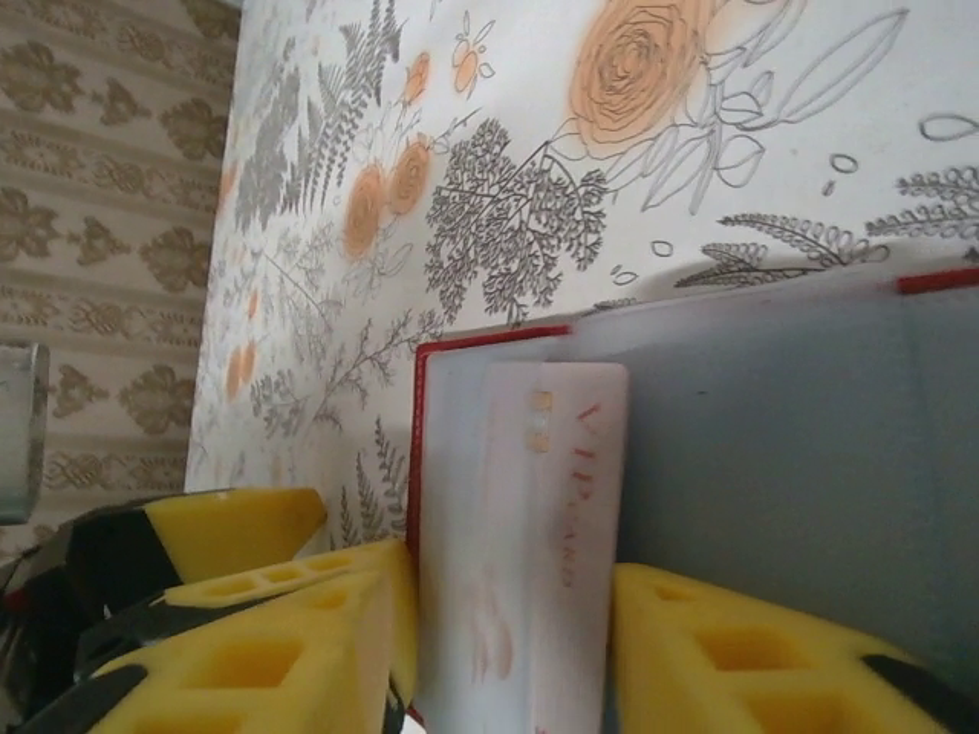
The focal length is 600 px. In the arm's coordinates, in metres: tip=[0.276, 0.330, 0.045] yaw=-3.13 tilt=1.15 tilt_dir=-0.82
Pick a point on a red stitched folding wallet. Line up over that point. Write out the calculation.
Red stitched folding wallet: pixel (735, 444)
Where the gripper would land: (552, 590)
Error right in the image ~ 0.027 m
Error up in the image ~ 0.022 m
Image right, in the arm's axes = (cos(yaw), sin(yaw)) = (cos(-3.13), sin(-3.13)) = (-1.000, -0.012)
Image up, in the arm's axes = (-sin(yaw), cos(yaw)) = (0.012, -1.000)
Move = error right * image right + error up * image up = 0.027 * (-1.000, -0.012) + 0.022 * (0.012, -1.000) = (-0.027, -0.022) m
Goal = tip + move = (0.276, 0.330) + (-0.027, -0.022) = (0.249, 0.308) m
Length of the move = sqrt((-0.027)**2 + (-0.022)**2) = 0.035 m
Lined up before the move (within 0.02 m)? 0.035 >= 0.02, so no
